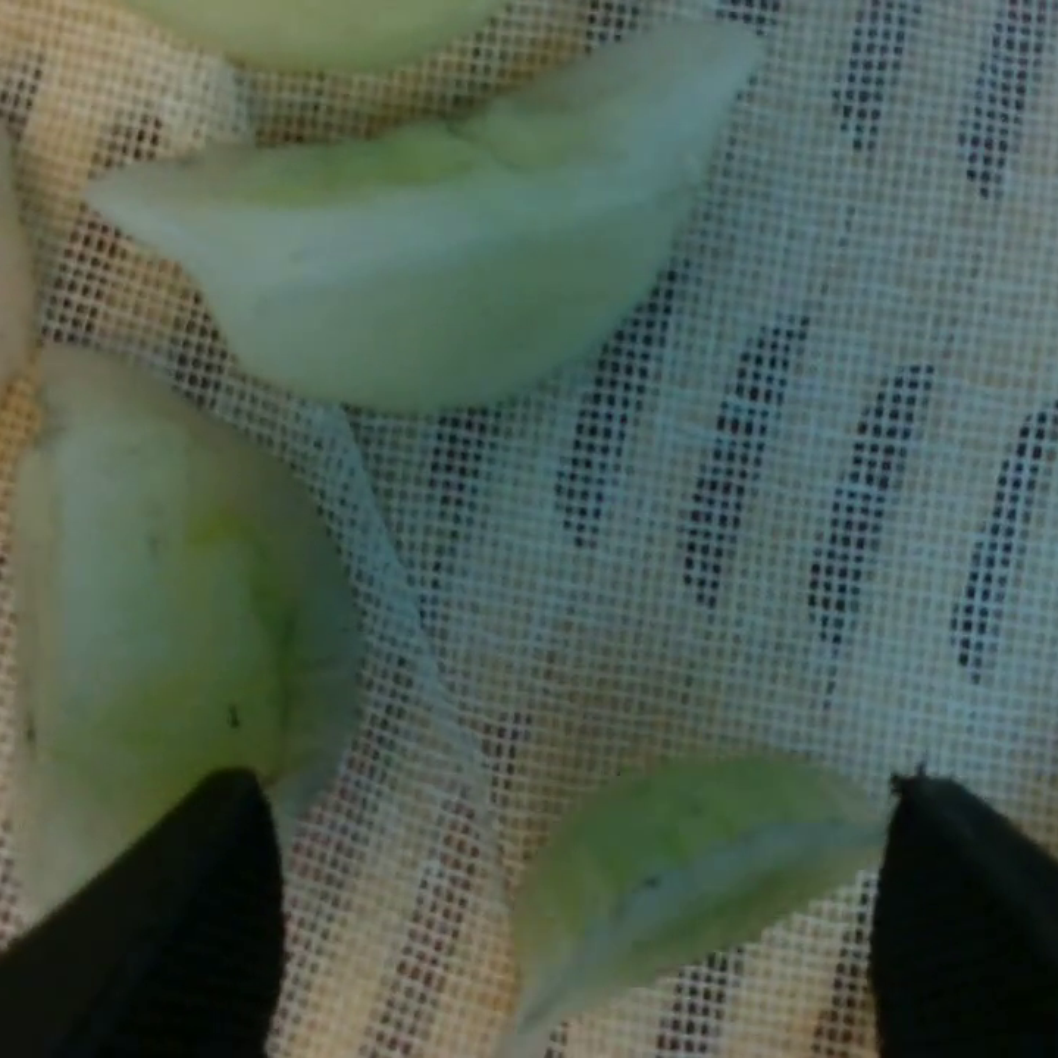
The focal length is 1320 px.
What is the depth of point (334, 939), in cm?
13.2
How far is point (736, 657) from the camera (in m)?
0.135
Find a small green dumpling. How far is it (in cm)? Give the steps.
Position in the image: (684, 867)
Edges: (514, 951), (841, 776)
Span in the image = √((841 − 514)² + (951 − 776)²) = 371 px
Physical span ≈ 3.7 cm
Distance from the camera = focal length × physical span / span in the image = 1320 × 3.7 / 371 = 13.2 cm
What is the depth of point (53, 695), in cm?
11.4
